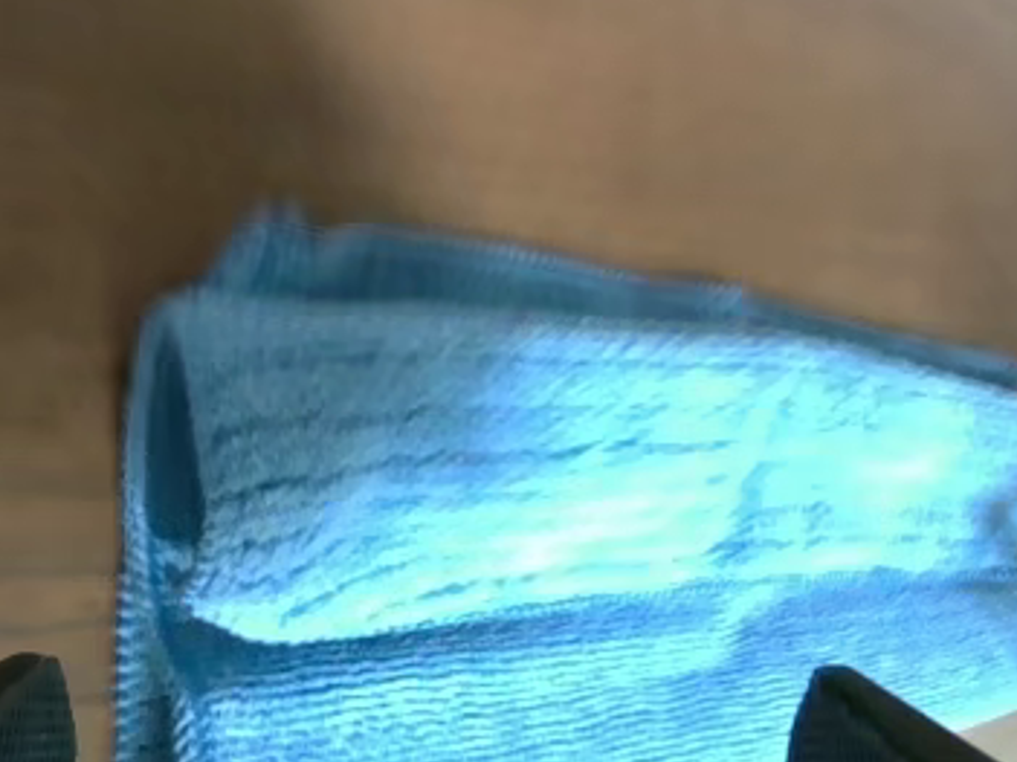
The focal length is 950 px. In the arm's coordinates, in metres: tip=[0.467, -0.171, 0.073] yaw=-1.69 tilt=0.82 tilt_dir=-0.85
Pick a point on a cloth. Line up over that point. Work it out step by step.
Cloth: at (549, 493)
Spot straight below the gripper: (170, 624)
Error right in the image ≈ 0.068 m
Error up in the image ≈ 0.020 m
Image right, in the arm's axes = (cos(yaw), sin(yaw)) = (cos(-1.69), sin(-1.69)) = (-0.119, -0.993)
Image up, in the arm's axes = (-sin(yaw), cos(yaw)) = (0.993, -0.119)
Move = error right × image right + error up × image up = 0.068 × (-0.119, -0.993) + 0.020 × (0.993, -0.119) = (0.012, -0.070) m
Goal = tip + move = (0.467, -0.171) + (0.012, -0.070) = (0.479, -0.241) m
Distance to move = √(0.012² + (-0.070)²) = 0.071 m
Lined up before moving (within 0.02 m)? 0.071 ≥ 0.02, so no
